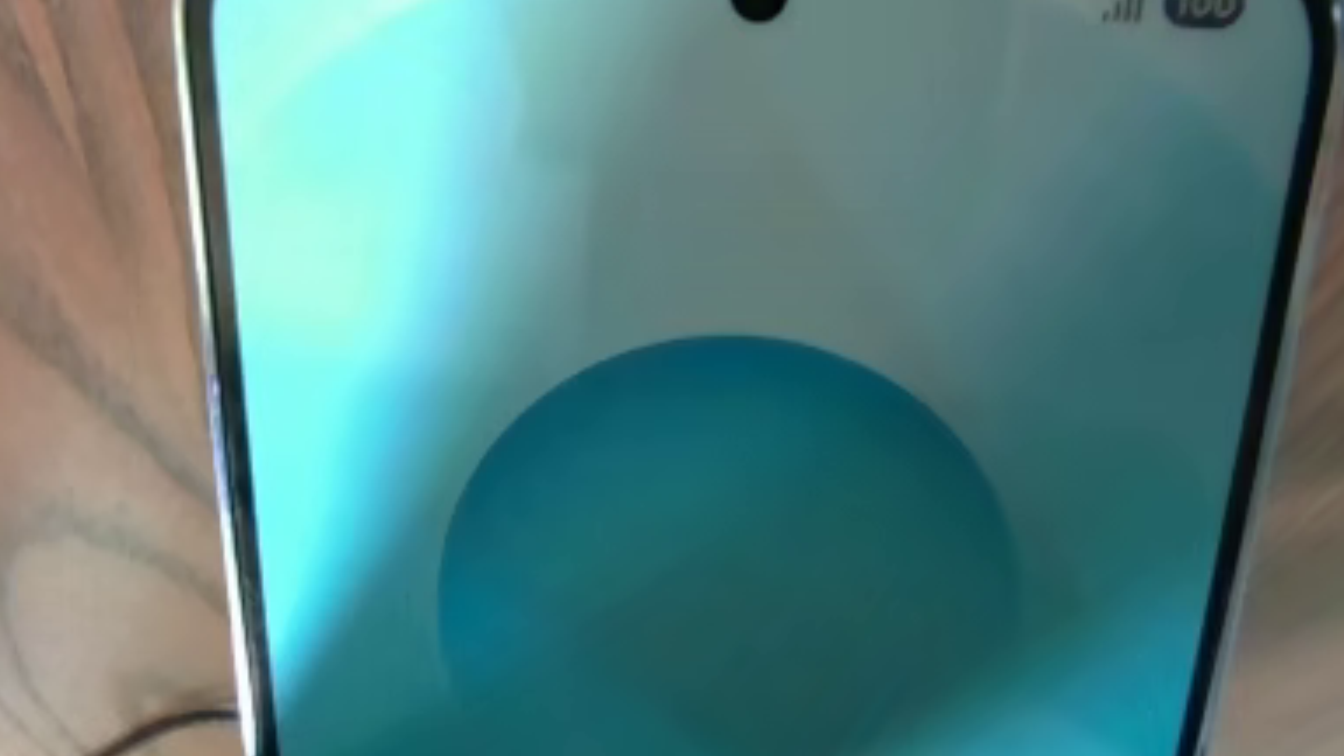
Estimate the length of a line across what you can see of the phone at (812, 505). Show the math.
Physical size ≈ 7.0 cm
Opposite edges: (222, 505), (1251, 505)
Size in the image = 1251 − 222 = 1029 px
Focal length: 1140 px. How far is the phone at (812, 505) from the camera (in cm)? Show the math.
Distance from the camera = focal length × physical size ÷ size in the image = 1140 × 7.0 ÷ 1029 = 7.8 cm
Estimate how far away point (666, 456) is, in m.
0.076
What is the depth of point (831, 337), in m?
0.073
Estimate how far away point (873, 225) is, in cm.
7.1
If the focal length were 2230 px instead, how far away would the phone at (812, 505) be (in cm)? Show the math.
Distance from the camera = focal length × physical size ÷ size in the image = 2230 × 7.0 ÷ 1029 = 15.2 cm
